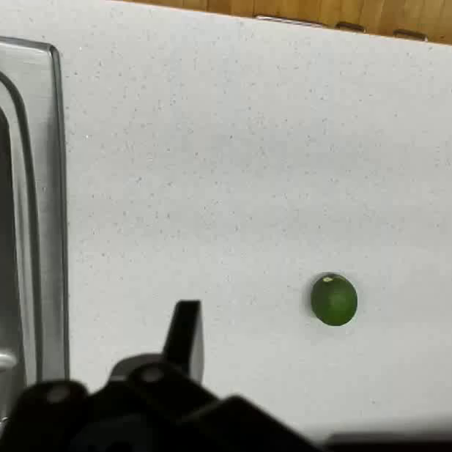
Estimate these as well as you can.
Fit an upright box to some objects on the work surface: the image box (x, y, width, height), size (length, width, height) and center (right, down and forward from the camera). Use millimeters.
- green lime: [311, 273, 46, 53], [57, 45, 47], [132, 87, 654] mm

